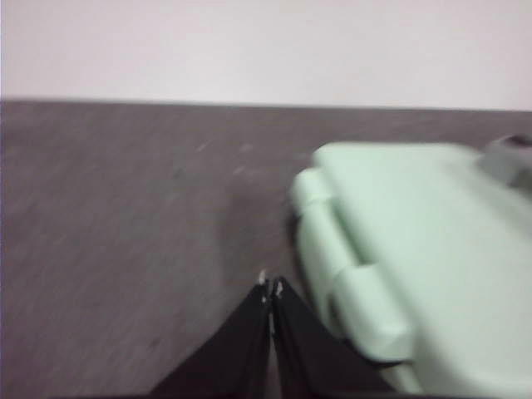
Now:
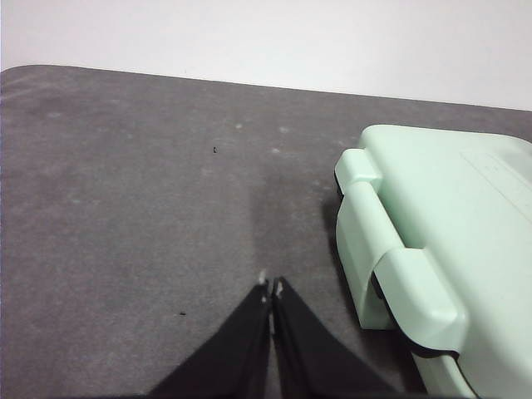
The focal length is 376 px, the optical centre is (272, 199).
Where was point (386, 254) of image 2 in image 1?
[341, 273]
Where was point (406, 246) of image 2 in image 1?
[360, 262]
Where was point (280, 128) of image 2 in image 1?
[241, 147]
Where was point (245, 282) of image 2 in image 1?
[215, 307]
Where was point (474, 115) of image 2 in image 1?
[424, 120]
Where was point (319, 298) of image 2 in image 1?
hidden
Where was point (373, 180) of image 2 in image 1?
[327, 200]
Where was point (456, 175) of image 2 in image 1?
[402, 190]
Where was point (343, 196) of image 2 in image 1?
[300, 217]
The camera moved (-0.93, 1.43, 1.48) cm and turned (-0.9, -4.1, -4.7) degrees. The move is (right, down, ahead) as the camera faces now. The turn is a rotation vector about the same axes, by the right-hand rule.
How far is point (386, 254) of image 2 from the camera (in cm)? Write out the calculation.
Match in image 1: (341, 273)
Lens distortion: small
With the camera's turn undone = (341, 273) rotated by (0.9, 4.1, 4.7) degrees = (363, 275)
Disparity in x = 363 - 386 = -23 px
Pixels from centre = 363 - 272 = 91 px
Depth = (focal length * move right - pixels from centre * move ahead) / disparity = (376 * (-0.93) - 91 * 1.48) / (-23) = (-349.68 - 134.68) / (-23) = -484.36 / (-23) = 21.1 cm
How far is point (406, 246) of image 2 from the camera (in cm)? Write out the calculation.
Match in image 1: (360, 262)
Lens distortion: small
With the camera's turn undone = (360, 262) rotated by (0.9, 4.1, 4.7) degrees = (383, 265)
Disparity in x = 383 - 406 = -23 px
Pixels from centre = 383 - 272 = 111 px
Depth = (focal length * move right - pixels from centre * move ahead) / disparity = (376 * (-0.93) - 111 * 1.48) / (-23) = (-349.68 - 164.28) / (-23) = -513.96 / (-23) = 22.3 cm
